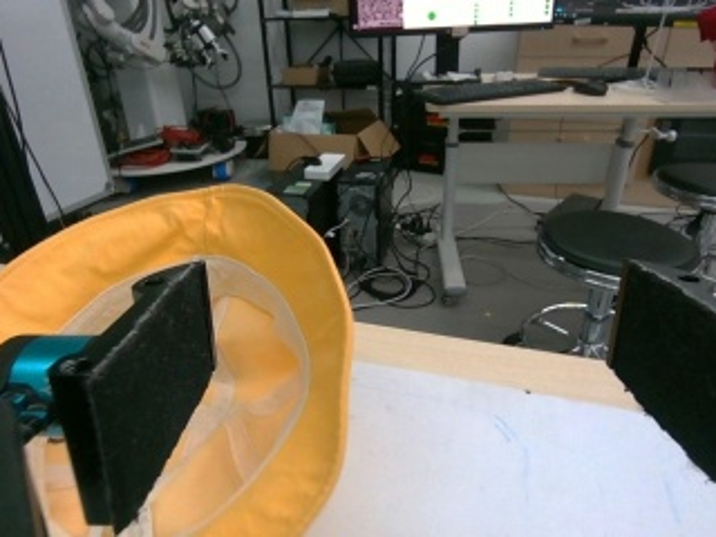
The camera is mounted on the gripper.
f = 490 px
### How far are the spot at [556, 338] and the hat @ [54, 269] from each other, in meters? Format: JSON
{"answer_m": 1.35}

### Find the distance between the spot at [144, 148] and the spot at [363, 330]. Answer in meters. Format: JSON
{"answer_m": 2.69}

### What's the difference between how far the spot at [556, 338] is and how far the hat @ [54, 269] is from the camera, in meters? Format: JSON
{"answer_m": 1.12}

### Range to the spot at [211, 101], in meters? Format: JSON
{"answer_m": 3.30}

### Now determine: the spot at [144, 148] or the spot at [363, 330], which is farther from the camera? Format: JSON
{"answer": "spot at [144, 148]"}

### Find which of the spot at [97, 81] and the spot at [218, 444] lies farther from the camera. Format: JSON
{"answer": "spot at [97, 81]"}

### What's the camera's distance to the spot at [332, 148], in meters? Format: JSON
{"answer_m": 2.52}

